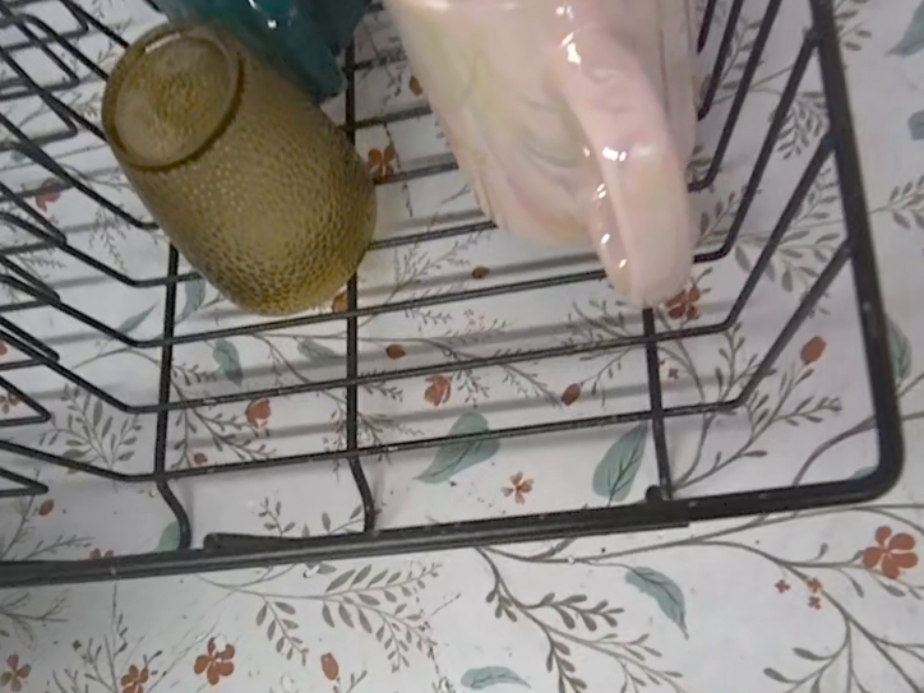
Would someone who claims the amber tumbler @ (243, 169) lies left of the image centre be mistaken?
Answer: no
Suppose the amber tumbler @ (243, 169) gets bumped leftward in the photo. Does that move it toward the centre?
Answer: no
